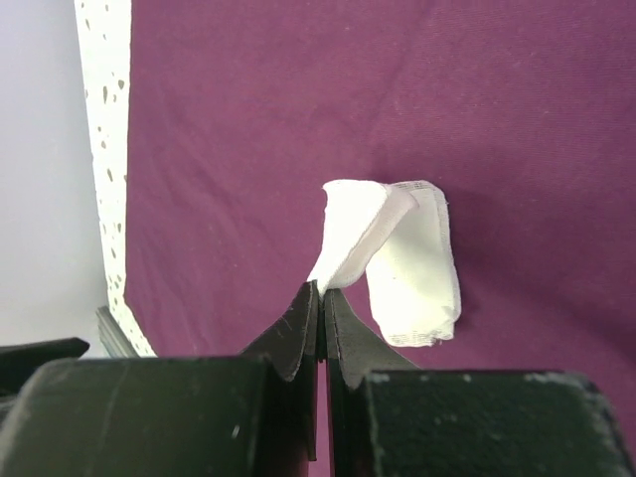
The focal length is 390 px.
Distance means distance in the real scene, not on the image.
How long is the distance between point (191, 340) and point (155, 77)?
26.1 centimetres

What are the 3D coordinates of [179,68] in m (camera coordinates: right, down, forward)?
(-0.117, -0.141, 0.310)

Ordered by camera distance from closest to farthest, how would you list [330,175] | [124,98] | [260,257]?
[330,175], [260,257], [124,98]

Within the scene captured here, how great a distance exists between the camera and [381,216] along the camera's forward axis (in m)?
0.143

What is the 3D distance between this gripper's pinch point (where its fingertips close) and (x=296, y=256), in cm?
10.6

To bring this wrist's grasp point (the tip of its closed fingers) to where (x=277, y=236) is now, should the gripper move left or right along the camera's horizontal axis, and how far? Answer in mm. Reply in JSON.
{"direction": "left", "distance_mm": 31}

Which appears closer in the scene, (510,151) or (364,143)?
(510,151)

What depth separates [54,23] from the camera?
1.589ft

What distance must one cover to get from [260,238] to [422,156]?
0.143 meters

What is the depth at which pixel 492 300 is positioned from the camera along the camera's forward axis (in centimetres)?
16.4

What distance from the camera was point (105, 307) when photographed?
0.714 meters

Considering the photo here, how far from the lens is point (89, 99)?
0.499m

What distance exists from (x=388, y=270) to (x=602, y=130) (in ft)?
0.336

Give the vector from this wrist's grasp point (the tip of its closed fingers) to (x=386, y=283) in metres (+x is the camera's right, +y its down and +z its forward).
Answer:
(0.031, 0.001, 0.045)

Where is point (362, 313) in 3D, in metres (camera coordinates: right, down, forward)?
(0.020, 0.039, 0.221)

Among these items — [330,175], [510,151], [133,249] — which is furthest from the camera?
[133,249]

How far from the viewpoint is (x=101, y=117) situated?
0.480 metres

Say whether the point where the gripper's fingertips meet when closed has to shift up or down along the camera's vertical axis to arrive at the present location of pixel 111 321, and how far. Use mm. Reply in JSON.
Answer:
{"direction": "down", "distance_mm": 117}

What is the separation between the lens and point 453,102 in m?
0.157

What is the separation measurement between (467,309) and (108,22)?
44.6 cm

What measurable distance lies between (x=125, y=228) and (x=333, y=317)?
1.547 ft

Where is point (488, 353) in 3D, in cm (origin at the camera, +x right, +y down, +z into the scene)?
(7.1, 4.8, 17.1)

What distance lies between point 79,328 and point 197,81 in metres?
0.610

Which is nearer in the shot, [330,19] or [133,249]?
[330,19]

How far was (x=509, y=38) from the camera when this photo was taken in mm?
138

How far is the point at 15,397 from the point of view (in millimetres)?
274

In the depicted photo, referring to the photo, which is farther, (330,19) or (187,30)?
(187,30)
